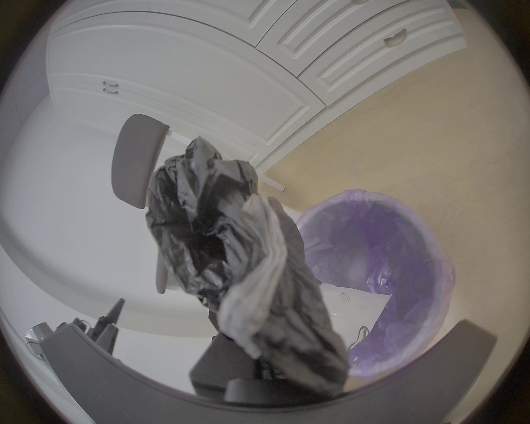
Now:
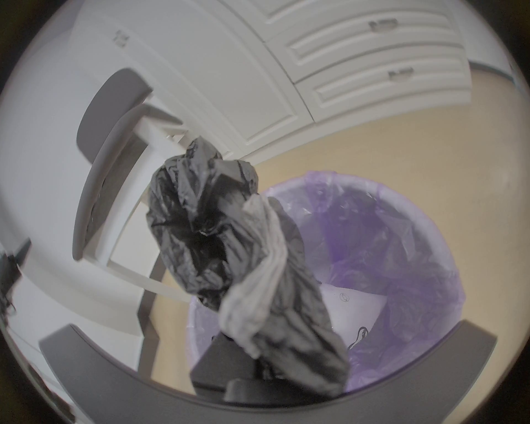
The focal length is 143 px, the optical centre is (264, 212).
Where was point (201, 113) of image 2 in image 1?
[217, 128]
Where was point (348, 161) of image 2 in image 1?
[370, 141]
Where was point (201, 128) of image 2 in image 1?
[220, 141]
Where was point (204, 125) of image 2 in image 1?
[223, 138]
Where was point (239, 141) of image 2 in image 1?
[260, 143]
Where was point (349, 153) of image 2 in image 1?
[368, 131]
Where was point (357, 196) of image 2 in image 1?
[381, 212]
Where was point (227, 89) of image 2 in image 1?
[234, 101]
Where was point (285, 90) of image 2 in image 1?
[290, 85]
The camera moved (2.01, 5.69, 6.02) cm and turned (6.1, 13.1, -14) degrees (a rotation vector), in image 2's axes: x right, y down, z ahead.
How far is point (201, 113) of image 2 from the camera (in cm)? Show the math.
Same point in image 1: (217, 128)
Lens distortion: too large to triangulate
Estimated depth: about 58.1 cm
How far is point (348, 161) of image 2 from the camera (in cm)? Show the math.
Same point in image 1: (370, 141)
Lens distortion: too large to triangulate
Estimated depth: about 42.7 cm
